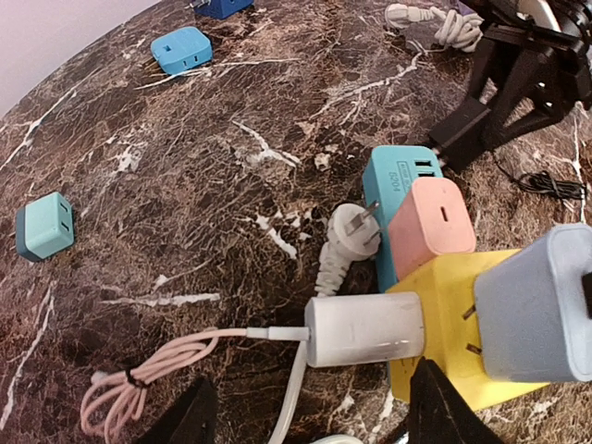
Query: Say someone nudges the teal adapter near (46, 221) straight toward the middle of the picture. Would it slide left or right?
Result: right
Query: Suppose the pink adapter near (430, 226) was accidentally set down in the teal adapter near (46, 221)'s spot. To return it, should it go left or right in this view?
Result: right
